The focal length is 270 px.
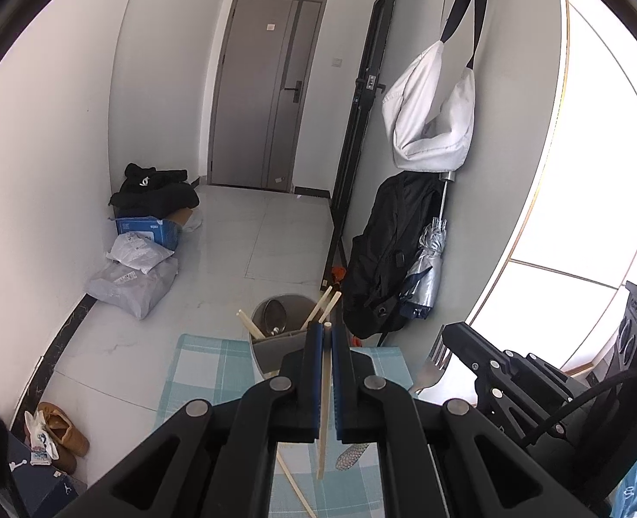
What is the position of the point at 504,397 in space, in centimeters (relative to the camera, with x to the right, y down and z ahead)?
(10.2, 7.5, 10.5)

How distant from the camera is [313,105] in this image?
2.130m

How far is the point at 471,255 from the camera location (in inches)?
18.08

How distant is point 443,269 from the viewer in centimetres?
55.4

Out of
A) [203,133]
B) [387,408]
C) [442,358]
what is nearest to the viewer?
[387,408]

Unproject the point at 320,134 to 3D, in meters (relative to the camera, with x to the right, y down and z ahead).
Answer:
(0.016, -1.150, 2.289)

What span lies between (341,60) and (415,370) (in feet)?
7.959

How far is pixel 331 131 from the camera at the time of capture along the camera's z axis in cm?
226.6

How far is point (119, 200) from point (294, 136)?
1714 mm

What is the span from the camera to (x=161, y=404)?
1.057 ft

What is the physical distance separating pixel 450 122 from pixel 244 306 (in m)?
1.053

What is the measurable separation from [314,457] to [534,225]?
1.698ft

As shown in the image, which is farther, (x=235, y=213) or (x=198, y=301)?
(x=235, y=213)

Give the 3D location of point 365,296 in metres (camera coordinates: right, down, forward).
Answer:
(0.113, 0.090, 0.639)

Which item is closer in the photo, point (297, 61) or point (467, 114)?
point (467, 114)

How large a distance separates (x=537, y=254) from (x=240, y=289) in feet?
3.878

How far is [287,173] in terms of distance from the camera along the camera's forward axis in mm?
2487

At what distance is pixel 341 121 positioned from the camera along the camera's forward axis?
221.4 centimetres

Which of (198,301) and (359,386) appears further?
(198,301)

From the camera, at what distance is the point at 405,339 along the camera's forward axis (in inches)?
26.70

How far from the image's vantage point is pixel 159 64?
3.523ft

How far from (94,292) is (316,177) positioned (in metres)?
2.131

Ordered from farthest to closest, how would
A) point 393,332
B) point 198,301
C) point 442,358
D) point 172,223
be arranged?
point 172,223
point 198,301
point 393,332
point 442,358
